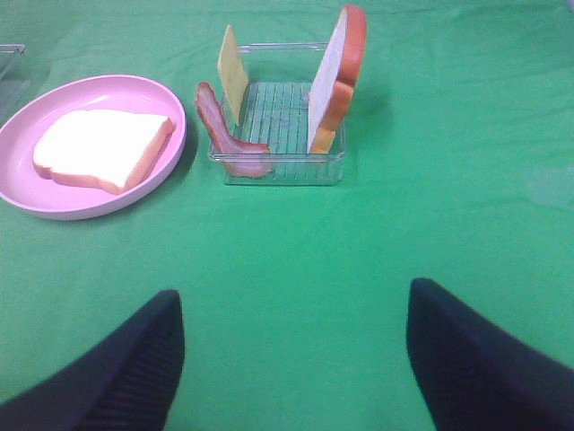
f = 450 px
- the spot at pixel (266, 216) distance from viewpoint: 437 mm
- the spot at pixel (83, 267) distance from viewpoint: 413 mm
- the spot at pixel (200, 162) distance from viewpoint: 489 mm
